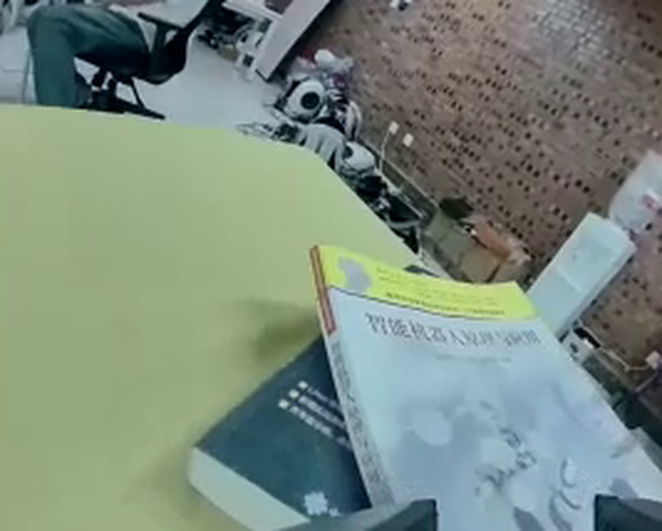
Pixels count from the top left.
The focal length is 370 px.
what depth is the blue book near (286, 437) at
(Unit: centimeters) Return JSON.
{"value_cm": 16.1}

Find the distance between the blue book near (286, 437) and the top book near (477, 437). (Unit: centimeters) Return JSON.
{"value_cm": 9.3}

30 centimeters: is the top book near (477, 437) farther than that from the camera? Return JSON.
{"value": false}

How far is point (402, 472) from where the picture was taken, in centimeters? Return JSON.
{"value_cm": 14.1}

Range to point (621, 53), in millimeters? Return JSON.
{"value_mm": 1813}

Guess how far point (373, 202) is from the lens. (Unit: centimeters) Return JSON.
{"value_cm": 232.2}

